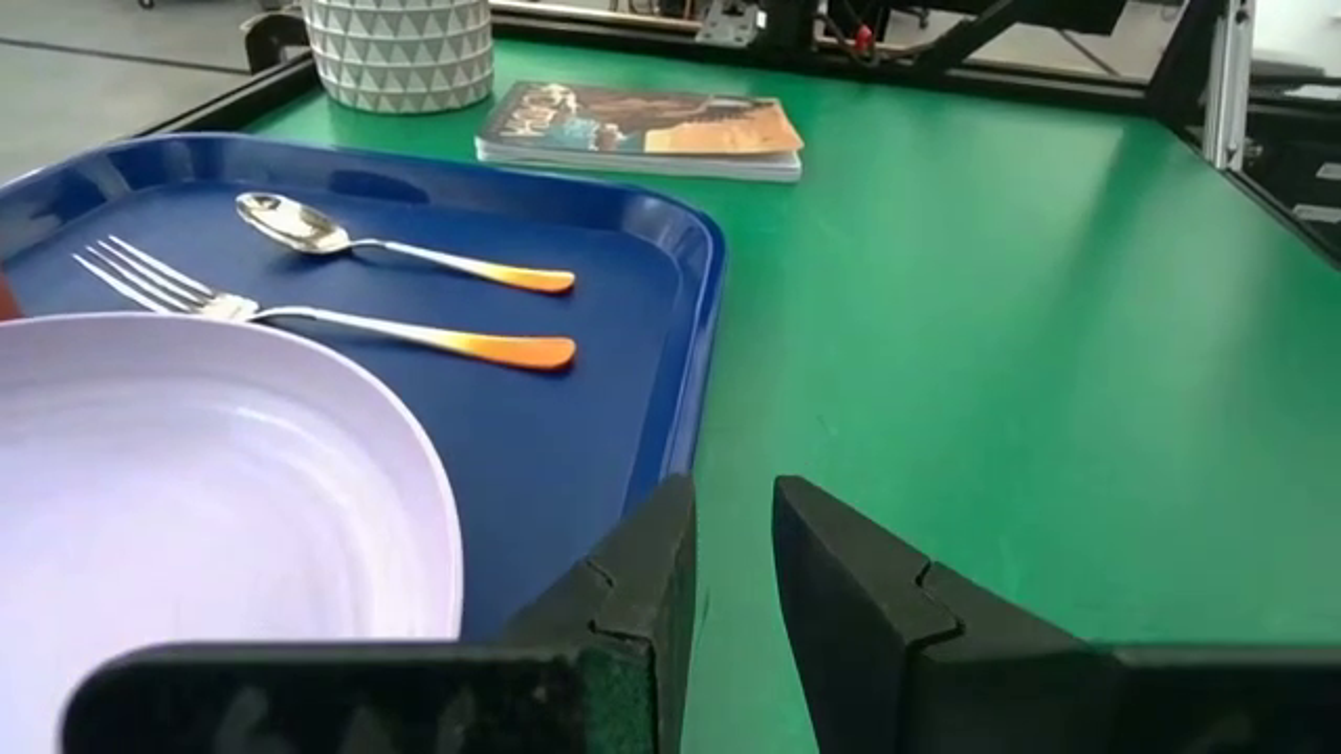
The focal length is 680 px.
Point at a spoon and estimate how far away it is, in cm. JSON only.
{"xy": [273, 212], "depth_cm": 40.8}
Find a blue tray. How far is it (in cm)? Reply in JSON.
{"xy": [560, 442], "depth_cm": 32.1}
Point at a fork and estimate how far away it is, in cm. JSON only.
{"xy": [137, 275], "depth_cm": 38.9}
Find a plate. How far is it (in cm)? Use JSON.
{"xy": [231, 505], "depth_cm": 26.6}
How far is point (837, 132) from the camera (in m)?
0.756
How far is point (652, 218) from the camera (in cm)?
48.6
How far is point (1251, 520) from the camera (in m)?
0.330
